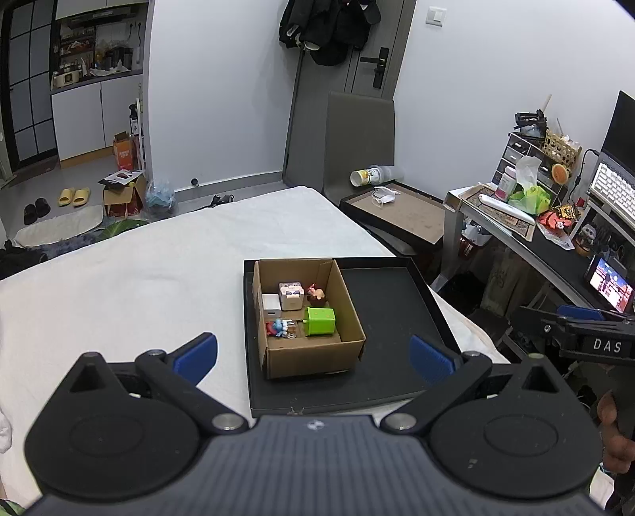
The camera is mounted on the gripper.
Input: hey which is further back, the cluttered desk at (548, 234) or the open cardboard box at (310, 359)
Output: My answer is the cluttered desk.
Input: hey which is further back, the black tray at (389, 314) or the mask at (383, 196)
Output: My answer is the mask.
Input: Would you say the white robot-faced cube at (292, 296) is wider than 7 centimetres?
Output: no
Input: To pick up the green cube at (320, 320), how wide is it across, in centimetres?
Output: Something like 5.9 centimetres.
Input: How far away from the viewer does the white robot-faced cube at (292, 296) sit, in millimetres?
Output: Depth: 562 millimetres.
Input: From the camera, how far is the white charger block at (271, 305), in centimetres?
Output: Around 56.0 centimetres.
